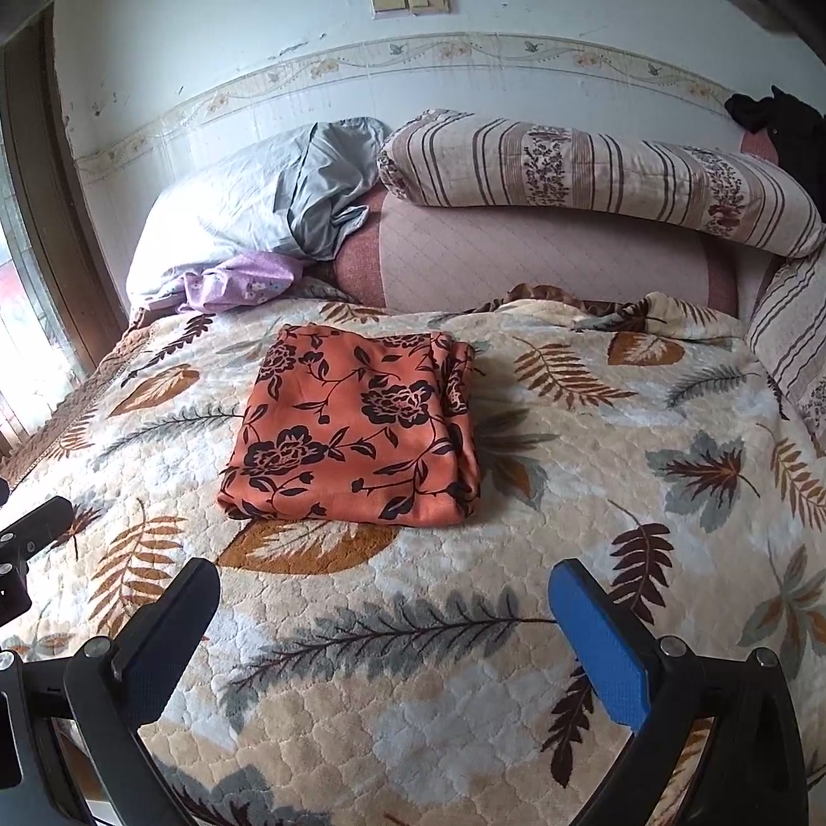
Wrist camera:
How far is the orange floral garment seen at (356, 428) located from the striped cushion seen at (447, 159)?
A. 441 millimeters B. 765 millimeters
A. 441 millimeters
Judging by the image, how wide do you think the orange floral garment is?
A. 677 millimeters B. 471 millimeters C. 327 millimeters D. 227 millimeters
D. 227 millimeters
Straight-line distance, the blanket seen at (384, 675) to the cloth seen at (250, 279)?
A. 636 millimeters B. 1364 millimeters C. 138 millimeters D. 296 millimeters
A. 636 millimeters
